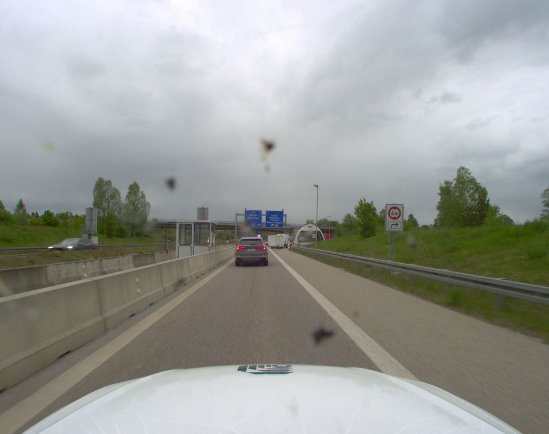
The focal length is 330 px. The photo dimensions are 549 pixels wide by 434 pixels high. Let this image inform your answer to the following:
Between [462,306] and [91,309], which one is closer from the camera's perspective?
[91,309]

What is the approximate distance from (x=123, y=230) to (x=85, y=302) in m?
78.9

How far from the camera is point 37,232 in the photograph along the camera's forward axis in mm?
47401

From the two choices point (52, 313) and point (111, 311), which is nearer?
point (52, 313)

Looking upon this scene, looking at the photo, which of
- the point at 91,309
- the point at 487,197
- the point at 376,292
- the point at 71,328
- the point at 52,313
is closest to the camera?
the point at 52,313

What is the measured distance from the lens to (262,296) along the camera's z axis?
883 cm

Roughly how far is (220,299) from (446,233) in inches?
808

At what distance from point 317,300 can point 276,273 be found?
23.2 ft

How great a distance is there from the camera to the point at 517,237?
16.3 metres

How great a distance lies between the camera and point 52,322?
13.7 ft

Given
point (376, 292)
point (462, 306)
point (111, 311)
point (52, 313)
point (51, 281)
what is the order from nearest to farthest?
point (52, 313) → point (111, 311) → point (462, 306) → point (376, 292) → point (51, 281)

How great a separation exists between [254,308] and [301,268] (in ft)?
36.1

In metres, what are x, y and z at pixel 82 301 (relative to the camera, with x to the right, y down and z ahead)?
(-2.96, 1.27, 4.92)

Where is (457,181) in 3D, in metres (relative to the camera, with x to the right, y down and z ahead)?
(22.20, -4.16, 42.17)

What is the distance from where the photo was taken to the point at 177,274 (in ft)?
34.8

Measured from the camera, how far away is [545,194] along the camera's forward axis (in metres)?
58.4

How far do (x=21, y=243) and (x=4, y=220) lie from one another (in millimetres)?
27892

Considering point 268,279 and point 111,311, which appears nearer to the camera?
point 111,311

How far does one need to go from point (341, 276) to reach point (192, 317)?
8580 millimetres

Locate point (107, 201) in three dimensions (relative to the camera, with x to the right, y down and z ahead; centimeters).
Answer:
(-4001, -364, 7818)

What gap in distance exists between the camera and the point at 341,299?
27.5 feet

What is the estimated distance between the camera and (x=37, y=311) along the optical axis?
3903 millimetres

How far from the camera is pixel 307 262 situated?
22.6 meters
